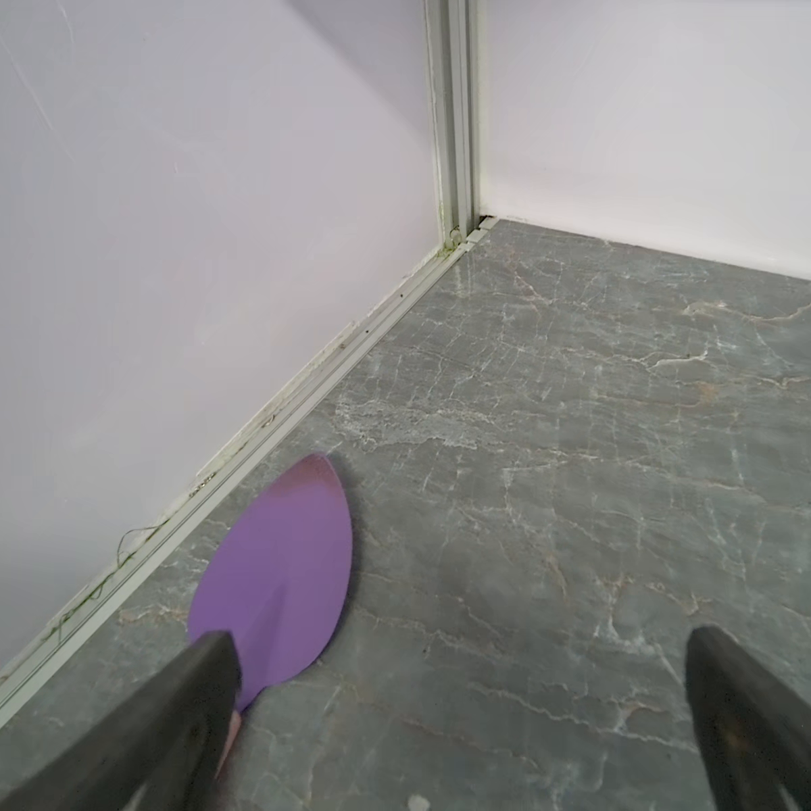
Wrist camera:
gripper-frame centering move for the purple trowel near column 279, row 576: left by 0.079 metres; down by 0.079 metres
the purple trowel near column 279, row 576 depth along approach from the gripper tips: 0.098 metres
